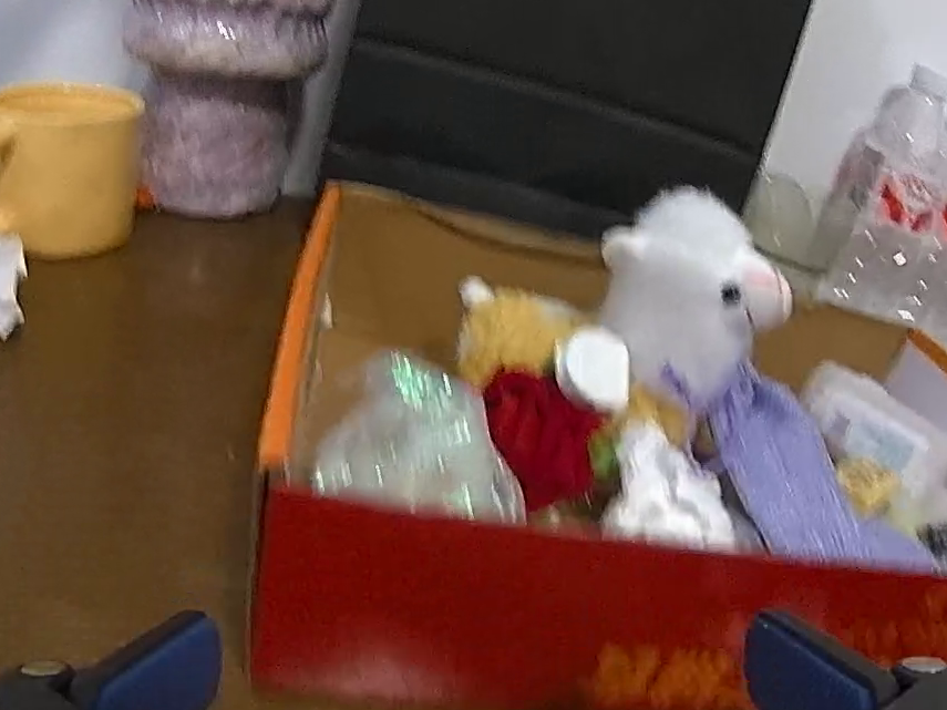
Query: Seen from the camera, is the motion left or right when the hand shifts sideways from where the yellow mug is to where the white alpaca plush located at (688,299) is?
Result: Right
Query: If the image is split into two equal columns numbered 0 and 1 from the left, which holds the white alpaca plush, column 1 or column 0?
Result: Column 1
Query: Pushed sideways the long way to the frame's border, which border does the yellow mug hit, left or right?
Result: Right
